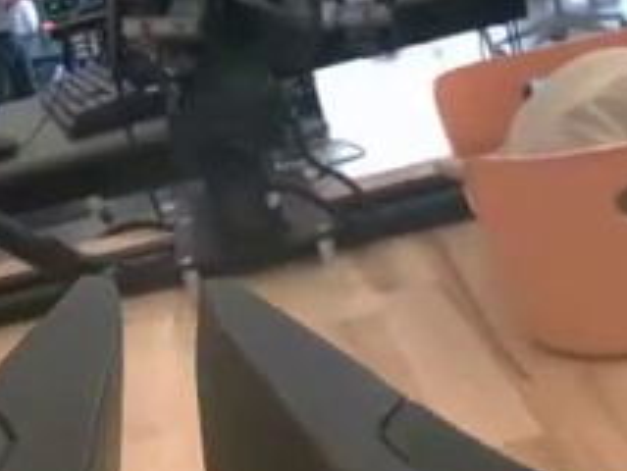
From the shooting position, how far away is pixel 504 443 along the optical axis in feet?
1.62

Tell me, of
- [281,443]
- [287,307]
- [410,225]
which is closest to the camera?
[281,443]

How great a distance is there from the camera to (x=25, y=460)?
63 mm

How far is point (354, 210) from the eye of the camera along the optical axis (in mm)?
811

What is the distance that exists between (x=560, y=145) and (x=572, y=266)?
0.08m

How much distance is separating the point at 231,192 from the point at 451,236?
16.7 cm

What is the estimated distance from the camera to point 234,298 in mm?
101

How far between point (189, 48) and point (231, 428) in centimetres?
52.0

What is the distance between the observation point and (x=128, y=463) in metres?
0.53

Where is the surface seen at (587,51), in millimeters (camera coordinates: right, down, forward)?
(186, -131, 731)

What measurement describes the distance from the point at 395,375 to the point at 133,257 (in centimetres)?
30.4

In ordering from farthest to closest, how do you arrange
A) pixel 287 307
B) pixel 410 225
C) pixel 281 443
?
pixel 410 225 > pixel 287 307 > pixel 281 443

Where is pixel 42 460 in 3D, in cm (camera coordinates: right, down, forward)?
(-1.8, 1.5, 6.4)

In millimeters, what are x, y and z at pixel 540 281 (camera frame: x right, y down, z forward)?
(111, 22, 538)

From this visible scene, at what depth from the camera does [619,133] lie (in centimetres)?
56.3

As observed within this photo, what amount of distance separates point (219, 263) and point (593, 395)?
32.2 centimetres

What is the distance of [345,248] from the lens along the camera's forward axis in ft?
2.58

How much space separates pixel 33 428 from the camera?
0.07 metres

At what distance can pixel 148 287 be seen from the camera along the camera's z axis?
0.78 meters

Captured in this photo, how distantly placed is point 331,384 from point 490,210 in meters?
0.46

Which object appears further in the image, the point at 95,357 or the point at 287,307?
the point at 287,307

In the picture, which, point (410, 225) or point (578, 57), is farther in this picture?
point (410, 225)

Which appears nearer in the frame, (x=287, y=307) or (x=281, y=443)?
(x=281, y=443)
